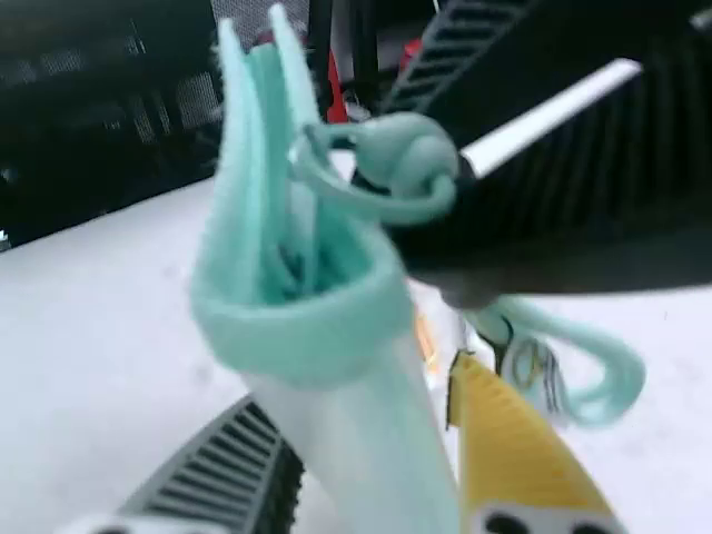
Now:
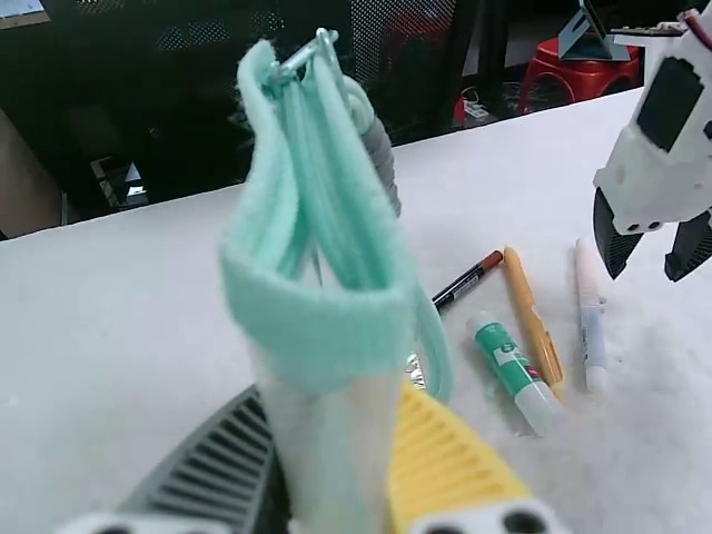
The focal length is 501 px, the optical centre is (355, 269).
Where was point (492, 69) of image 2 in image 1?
[366, 71]
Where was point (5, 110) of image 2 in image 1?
out of view
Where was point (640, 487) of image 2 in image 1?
hidden
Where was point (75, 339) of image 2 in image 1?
out of view
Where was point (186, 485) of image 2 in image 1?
on the gripper
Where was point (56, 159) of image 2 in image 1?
out of view
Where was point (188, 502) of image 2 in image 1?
on the gripper
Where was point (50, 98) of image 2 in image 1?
out of view
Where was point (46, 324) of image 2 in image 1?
out of view
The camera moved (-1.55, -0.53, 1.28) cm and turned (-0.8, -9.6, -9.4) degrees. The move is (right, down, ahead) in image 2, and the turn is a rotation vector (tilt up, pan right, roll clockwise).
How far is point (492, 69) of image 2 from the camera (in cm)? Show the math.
In image 1: (366, 71)
Lens distortion: small
Corrected for the turn = (366, 71) rotated by (0.8, 9.6, 9.4) degrees = (485, 70)
Shift in x = 485 - 492 = -7 px, too small to triangulate
Depth by eye ~ 207.9 cm
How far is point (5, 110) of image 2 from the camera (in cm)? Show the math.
In image 1: out of view, so can't triangulate
Depth by eye ~ 128.0 cm
